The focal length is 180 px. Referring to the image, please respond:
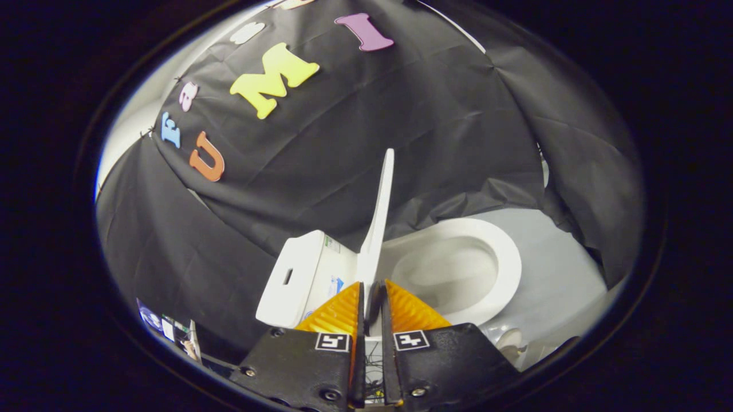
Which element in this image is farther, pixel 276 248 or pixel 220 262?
pixel 276 248

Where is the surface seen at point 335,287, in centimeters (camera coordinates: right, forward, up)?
(-10.6, 49.0, -26.6)

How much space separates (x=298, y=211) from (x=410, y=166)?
0.76 meters

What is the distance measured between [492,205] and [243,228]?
5.400ft

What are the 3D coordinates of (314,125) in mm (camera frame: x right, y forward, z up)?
(-264, 742, 443)

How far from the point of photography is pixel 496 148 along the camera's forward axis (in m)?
0.72

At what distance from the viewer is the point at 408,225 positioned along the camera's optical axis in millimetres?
1163

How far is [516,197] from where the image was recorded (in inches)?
29.79

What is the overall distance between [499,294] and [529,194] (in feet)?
2.56

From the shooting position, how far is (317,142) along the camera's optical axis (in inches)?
31.84

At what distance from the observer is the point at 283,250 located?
603 mm

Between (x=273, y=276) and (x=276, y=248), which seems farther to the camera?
(x=276, y=248)

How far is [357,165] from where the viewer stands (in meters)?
0.90

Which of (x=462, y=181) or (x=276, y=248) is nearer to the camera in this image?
(x=462, y=181)

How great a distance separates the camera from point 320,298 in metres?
0.42

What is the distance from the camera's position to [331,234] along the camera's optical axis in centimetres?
127.4

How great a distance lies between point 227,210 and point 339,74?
124.1 centimetres

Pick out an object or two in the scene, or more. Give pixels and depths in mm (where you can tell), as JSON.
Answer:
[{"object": "pale bowl", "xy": [446, 272]}, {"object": "tank", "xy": [298, 277], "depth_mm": 445}, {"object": "white oval seat", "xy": [507, 269], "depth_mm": 287}, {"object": "toilet lid", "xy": [380, 220]}]
